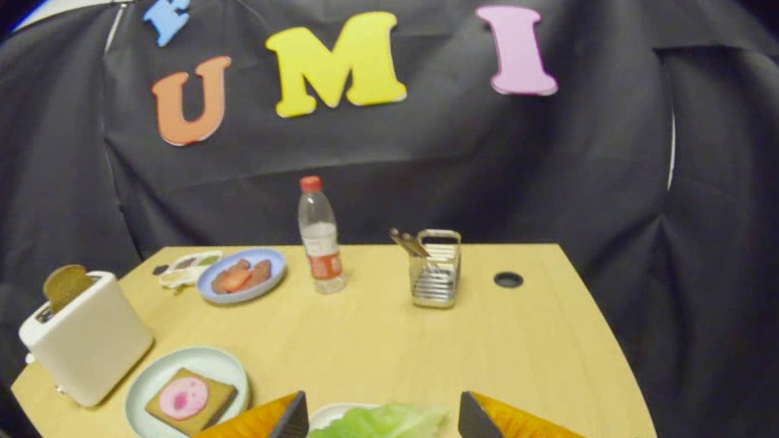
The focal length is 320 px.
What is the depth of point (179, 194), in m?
0.857
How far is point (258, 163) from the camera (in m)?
0.806
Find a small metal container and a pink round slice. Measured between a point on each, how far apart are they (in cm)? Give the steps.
Small metal container: pixel (434, 271), depth ≈ 50.7 cm
Pink round slice: pixel (185, 397), depth ≈ 30.5 cm
Difference in the image plane ≈ 38.1 cm
Depth difference = 50.7 − 30.5 = 20.2 cm
Straight-line distance = √(difference in the image plane² + depth difference²) = √(38.1² + 20.2²) = 43.1 cm
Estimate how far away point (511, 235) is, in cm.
80.9
